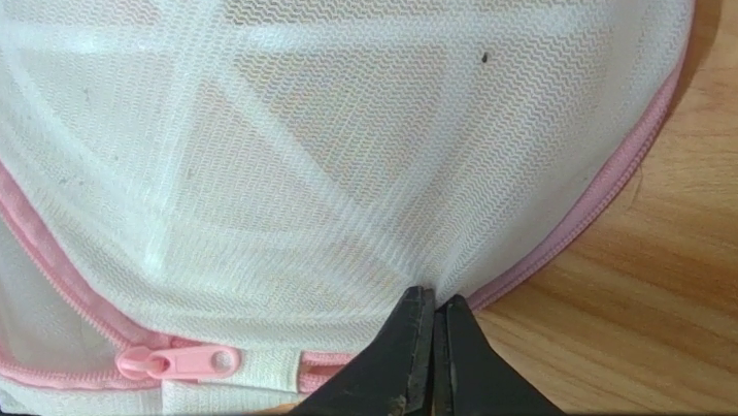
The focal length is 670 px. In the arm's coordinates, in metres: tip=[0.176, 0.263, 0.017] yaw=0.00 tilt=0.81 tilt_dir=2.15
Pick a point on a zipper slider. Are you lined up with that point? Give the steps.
Zipper slider: at (212, 360)
Where the gripper would land if it went straight down: (454, 302)
Offset right in the picture ~ -0.047 m
Offset up in the picture ~ -0.013 m
Picture right, in the arm's axes = (cos(yaw), sin(yaw)) = (cos(0.00), sin(0.00)) = (1.000, 0.000)
Picture up, in the arm's axes = (-sin(yaw), cos(yaw)) = (0.000, 1.000)
Move = offset right * picture right + offset up * picture up = -0.047 * (1.000, 0.000) + (-0.013) * (0.000, 1.000) = (-0.047, -0.013) m
Goal = tip + move = (0.176, 0.263) + (-0.047, -0.013) = (0.129, 0.250) m
Length of the move = sqrt((-0.047)**2 + (-0.013)**2) = 0.049 m
Lined up (within 0.02 m)? 0.049 >= 0.02, so no
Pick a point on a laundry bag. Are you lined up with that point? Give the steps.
Laundry bag: at (295, 80)
Where the gripper would land if it went straight down: (454, 302)
Offset right in the picture ~ -0.006 m
Offset up in the picture ~ 0.051 m
Picture right, in the arm's axes = (cos(yaw), sin(yaw)) = (cos(0.00), sin(0.00)) = (1.000, 0.000)
Picture up, in the arm's axes = (-sin(yaw), cos(yaw)) = (0.000, 1.000)
Move = offset right * picture right + offset up * picture up = -0.006 * (1.000, 0.000) + 0.051 * (0.000, 1.000) = (-0.006, 0.051) m
Goal = tip + move = (0.176, 0.263) + (-0.006, 0.051) = (0.170, 0.314) m
Length of the move = sqrt((-0.006)**2 + 0.051**2) = 0.051 m
Lined up (within 0.02 m)? 0.051 >= 0.02, so no
